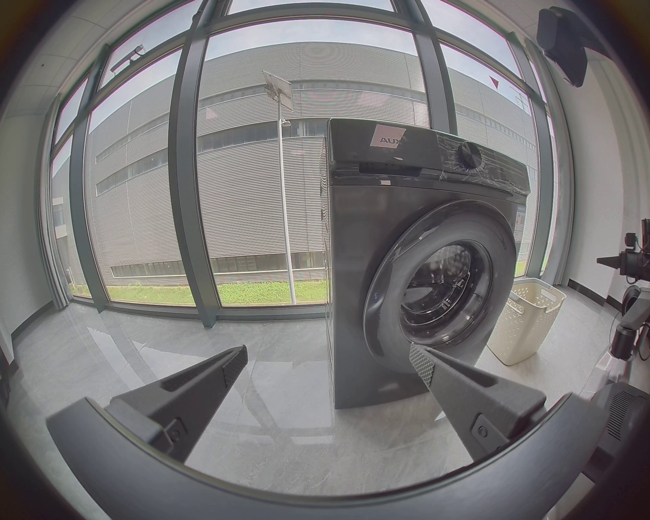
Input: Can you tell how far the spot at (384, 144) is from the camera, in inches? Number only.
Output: 10
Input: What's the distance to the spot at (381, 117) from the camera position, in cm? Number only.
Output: 80
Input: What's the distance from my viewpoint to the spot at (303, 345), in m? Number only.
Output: 0.86
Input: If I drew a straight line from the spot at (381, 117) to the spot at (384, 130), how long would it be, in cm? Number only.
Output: 81
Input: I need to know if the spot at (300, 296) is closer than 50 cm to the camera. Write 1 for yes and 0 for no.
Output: 0
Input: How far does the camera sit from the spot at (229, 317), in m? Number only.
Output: 1.05
